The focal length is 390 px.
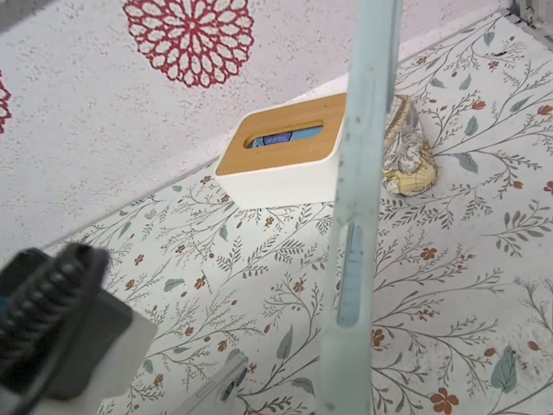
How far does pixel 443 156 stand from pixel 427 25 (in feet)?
0.934

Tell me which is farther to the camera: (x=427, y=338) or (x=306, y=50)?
(x=306, y=50)

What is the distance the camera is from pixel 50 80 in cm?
63.9

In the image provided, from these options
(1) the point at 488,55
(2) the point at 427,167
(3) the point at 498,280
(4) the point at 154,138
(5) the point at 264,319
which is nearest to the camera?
(3) the point at 498,280

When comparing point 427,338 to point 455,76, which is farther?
point 455,76

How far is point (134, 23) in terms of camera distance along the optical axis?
593 millimetres

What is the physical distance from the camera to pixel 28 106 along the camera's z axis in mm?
662

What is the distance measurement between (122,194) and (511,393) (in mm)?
686

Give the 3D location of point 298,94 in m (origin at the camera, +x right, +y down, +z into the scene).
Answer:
(0.042, -0.176, 0.663)

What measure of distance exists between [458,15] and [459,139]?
279 mm

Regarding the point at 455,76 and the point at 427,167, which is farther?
the point at 455,76

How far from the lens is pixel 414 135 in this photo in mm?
411

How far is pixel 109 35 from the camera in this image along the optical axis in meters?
0.601

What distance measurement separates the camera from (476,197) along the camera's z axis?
361 millimetres

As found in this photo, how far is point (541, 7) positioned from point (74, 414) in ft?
2.291

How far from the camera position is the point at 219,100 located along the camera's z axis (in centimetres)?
66.5

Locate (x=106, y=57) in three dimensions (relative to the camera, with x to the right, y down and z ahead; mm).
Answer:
(-236, -200, 620)

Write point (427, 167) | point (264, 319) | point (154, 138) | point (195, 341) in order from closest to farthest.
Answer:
point (427, 167)
point (264, 319)
point (195, 341)
point (154, 138)

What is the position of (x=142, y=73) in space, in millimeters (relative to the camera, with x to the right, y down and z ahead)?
(-192, -186, 636)

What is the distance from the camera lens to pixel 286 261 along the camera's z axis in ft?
1.453

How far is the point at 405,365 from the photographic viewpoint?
300 millimetres

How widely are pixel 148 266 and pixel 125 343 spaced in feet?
1.505
